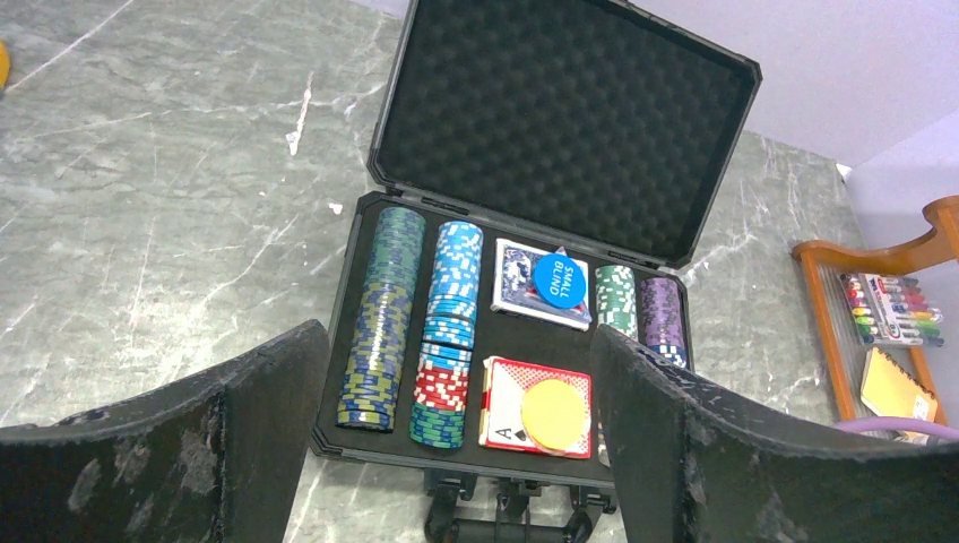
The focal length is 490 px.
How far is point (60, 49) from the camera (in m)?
0.410
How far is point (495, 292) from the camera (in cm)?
40.3
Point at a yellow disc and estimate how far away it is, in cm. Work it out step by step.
Location: (554, 407)
Edge pixels: (529, 389), (578, 438)
Apparent size = sqrt((578 - 529)^2 + (438 - 389)^2) = 69 px
Real size: about 5.1 cm
Depth = focal length * real size / apparent size = 490 * 5.1 / 69 = 36.2 cm
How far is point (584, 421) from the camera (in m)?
0.383
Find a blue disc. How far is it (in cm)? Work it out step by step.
Location: (558, 274)
Edge pixels: (538, 260), (581, 303)
Apparent size = sqrt((581 - 538)^2 + (303 - 260)^2) = 61 px
Real size: about 5.0 cm
Depth = focal length * real size / apparent size = 490 * 5.0 / 61 = 40.2 cm
